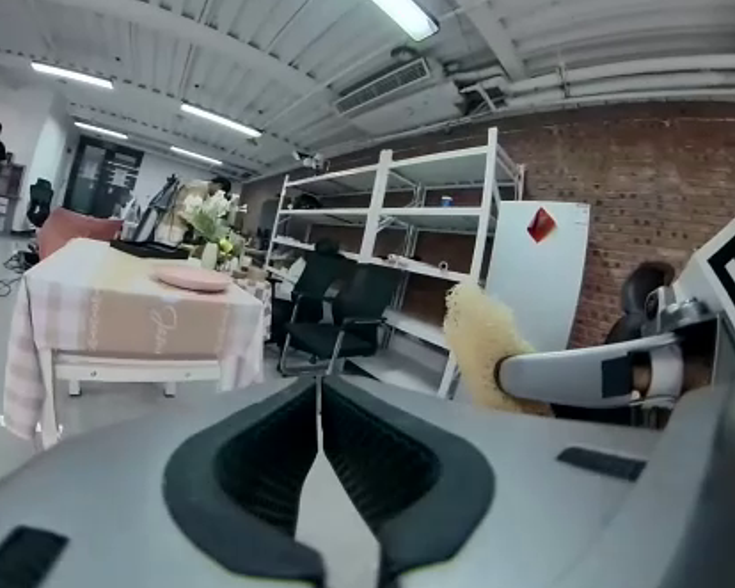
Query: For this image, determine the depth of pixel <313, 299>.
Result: Estimated at 2.012 m.
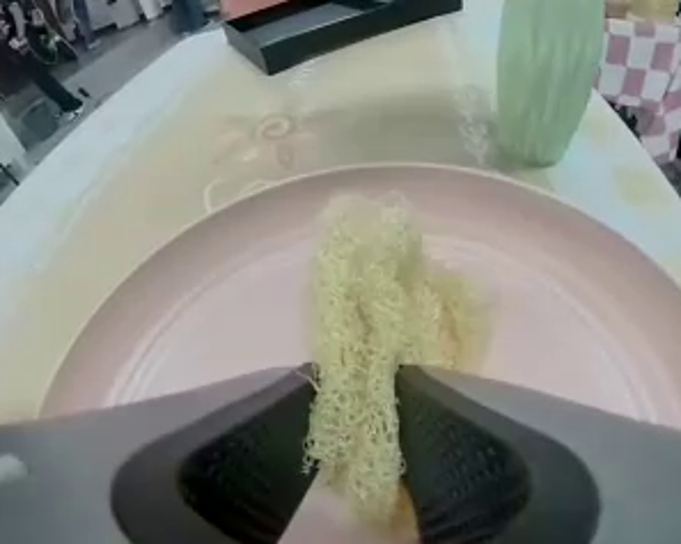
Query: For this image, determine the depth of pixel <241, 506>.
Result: Estimated at 0.077 m.
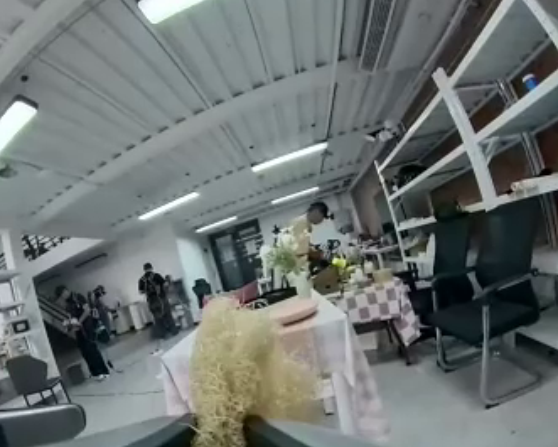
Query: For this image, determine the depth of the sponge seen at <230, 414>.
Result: Estimated at 0.081 m.
